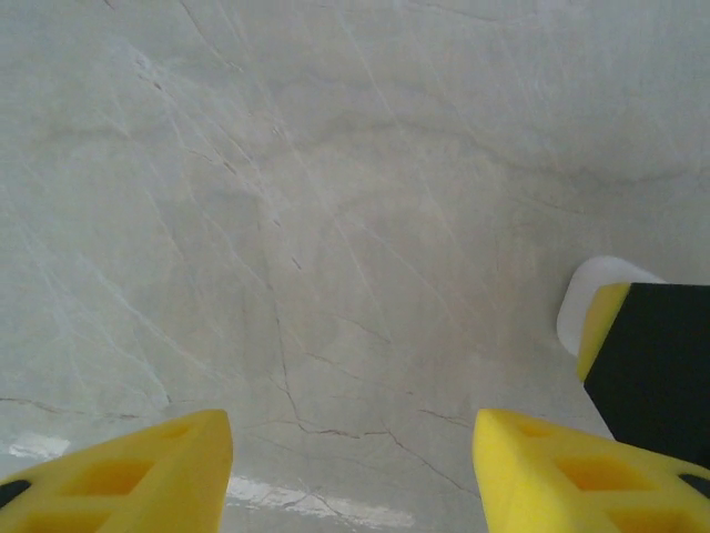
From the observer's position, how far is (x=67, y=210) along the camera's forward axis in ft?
0.43

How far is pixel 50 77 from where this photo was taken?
0.413 ft

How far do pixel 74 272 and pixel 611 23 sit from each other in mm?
229

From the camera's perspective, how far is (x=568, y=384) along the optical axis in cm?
19.5

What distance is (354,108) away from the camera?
15.4 centimetres

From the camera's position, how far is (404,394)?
0.560ft

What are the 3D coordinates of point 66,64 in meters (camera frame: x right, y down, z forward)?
(-0.083, -0.060, 0.127)

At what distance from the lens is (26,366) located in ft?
0.43

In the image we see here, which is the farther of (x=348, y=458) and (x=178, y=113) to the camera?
(x=348, y=458)

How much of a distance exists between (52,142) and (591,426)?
24.2 cm

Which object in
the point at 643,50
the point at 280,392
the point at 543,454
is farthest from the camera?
the point at 643,50

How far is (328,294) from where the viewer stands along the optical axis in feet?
0.52

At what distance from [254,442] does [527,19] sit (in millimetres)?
193

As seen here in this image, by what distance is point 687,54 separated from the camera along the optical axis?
0.20m

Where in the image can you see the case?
[588, 295]

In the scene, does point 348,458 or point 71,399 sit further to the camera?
point 348,458

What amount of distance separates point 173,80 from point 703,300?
16.2 cm

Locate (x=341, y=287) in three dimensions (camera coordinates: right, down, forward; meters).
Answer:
(-0.003, 0.007, 0.159)
